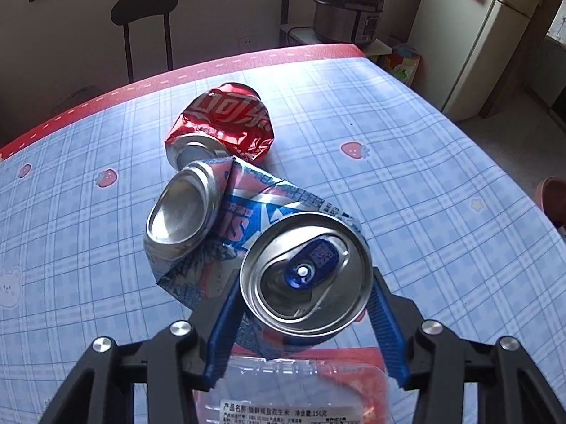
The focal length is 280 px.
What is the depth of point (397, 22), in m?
1.38
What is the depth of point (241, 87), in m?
0.24
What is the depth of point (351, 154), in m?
0.28
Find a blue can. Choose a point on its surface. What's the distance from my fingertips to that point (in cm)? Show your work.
Where the fingertips would meet: at (305, 279), depth ~ 13.1 cm
Blue can: at (278, 251), depth ~ 11.2 cm
Forward = object depth - fingertip depth = 11.2 - 13.1 = -1.9 cm
Right of the fingertips ~ -1.1 cm
Down from the fingertips ~ -1.7 cm
Straight-line distance = sqrt(forward**2 + right**2 + down**2) = sqrt((-1.9)**2 + (-1.1)**2 + (-1.7)**2) = 2.8 cm
